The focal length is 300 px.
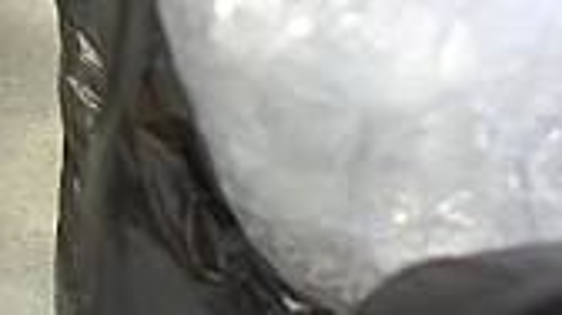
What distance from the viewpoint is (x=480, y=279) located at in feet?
0.35

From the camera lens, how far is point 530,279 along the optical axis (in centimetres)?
10.3

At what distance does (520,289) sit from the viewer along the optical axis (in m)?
0.09

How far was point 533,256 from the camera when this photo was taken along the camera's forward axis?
127 mm

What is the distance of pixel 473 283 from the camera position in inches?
4.08

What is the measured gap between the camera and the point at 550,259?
123 mm
